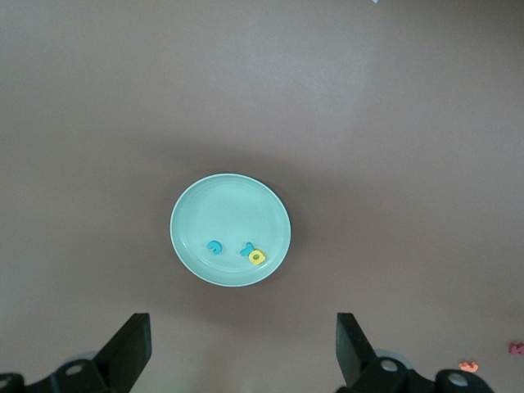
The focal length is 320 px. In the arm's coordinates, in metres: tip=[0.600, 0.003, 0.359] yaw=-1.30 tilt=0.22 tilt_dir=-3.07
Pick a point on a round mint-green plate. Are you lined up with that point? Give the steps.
Round mint-green plate: at (230, 209)
Going straight down, the gripper lands at: (267, 169)
Error right in the image ~ -0.063 m
Error up in the image ~ -0.065 m
Image right, in the arm's axes = (cos(yaw), sin(yaw)) = (cos(-1.30), sin(-1.30)) = (0.267, -0.964)
Image up, in the arm's axes = (-sin(yaw), cos(yaw)) = (0.964, 0.267)
Move = error right * image right + error up * image up = -0.063 * (0.267, -0.964) + (-0.065) * (0.964, 0.267) = (-0.079, 0.043) m
Goal = tip + move = (0.600, 0.003) + (-0.079, 0.043) = (0.521, 0.046) m
Distance to move = sqrt((-0.079)**2 + 0.043**2) = 0.090 m
Lined up (within 0.02 m)? 0.090 >= 0.02, so no
